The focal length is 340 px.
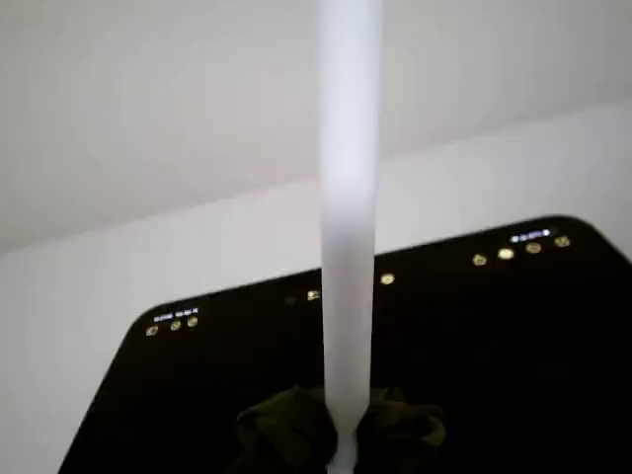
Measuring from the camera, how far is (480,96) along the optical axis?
25.9 cm

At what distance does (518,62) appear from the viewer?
0.25m

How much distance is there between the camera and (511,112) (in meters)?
0.26

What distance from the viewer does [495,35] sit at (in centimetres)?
23.7

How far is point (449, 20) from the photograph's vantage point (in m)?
0.23

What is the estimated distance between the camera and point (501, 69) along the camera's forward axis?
0.817 feet

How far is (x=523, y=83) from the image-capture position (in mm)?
252

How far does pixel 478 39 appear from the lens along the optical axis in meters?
0.24

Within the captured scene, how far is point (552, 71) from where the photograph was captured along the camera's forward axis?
24.6cm
